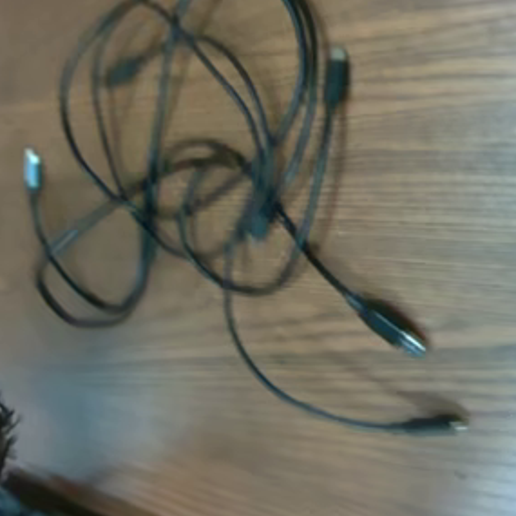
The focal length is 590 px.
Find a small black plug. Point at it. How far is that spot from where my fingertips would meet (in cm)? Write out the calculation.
Where the fingertips would meet: pixel (303, 421), depth ≈ 9.5 cm
Small black plug: pixel (388, 323), depth ≈ 32.5 cm
Ahead = object depth - fingertip depth = 32.5 - 9.5 = 23.0 cm
Right of the fingertips ≈ 4.6 cm
Down from the fingertips ≈ 3.0 cm
Straight-line distance = √(ahead² + right² + down²) = √(23.0² + 4.6² + 3.0²) = 23.6 cm
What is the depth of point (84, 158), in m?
0.474
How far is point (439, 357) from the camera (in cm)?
31.4
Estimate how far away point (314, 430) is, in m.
0.367
